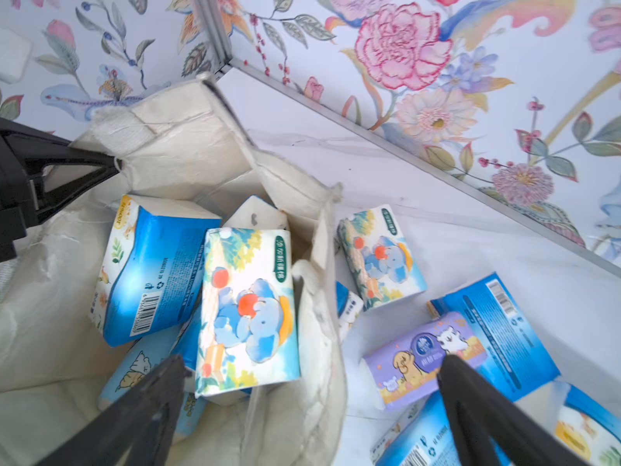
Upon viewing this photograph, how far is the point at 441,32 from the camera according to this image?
375 mm

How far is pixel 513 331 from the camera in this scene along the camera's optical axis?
34.7 cm

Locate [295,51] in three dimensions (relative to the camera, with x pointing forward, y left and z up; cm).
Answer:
(56.5, 3.3, 37.7)

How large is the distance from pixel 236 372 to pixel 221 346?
0.024 m

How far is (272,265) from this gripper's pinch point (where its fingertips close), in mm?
161

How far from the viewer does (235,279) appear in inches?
9.55

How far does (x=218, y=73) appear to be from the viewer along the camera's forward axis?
65.7 centimetres

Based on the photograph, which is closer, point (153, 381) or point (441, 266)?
point (153, 381)

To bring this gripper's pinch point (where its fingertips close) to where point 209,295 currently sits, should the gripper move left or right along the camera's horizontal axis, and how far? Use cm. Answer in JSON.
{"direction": "left", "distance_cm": 9.2}

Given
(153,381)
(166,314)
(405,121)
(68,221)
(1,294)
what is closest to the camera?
(153,381)

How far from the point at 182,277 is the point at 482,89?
1.626 ft

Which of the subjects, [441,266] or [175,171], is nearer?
[175,171]

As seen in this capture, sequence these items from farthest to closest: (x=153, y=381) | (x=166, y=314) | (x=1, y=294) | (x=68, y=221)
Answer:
(x=166, y=314), (x=68, y=221), (x=1, y=294), (x=153, y=381)

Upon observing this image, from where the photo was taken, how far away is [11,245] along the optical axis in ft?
0.648

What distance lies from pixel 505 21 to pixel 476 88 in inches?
3.53

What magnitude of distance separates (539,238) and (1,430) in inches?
27.86

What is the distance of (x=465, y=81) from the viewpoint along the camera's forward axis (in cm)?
40.7

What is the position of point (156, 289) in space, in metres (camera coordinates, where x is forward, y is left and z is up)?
(0.265, 0.156, -0.053)

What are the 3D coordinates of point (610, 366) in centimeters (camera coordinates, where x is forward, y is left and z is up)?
(39.1, -44.3, -18.3)

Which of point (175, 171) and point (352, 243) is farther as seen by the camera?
point (352, 243)

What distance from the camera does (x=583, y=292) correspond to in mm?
432

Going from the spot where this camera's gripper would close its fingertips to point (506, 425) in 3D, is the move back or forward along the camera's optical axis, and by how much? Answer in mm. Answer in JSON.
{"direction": "back", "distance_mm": 30}

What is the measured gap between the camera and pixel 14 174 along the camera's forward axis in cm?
17.2

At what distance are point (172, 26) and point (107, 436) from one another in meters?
0.682

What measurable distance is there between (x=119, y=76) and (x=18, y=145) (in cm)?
42.7

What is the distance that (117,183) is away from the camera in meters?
0.253

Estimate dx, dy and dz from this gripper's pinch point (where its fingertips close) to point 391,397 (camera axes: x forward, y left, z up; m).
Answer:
(0.201, -0.089, -0.124)
